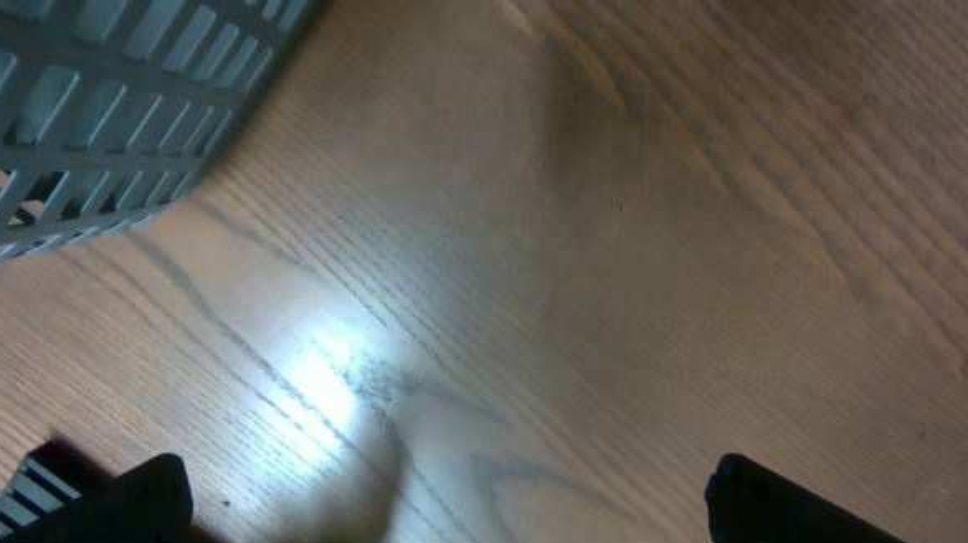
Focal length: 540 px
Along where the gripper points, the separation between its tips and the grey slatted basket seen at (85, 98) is 10.6 cm.
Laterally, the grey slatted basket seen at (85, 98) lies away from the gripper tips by 11.1 cm to the left.
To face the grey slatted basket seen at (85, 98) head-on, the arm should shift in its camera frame up.
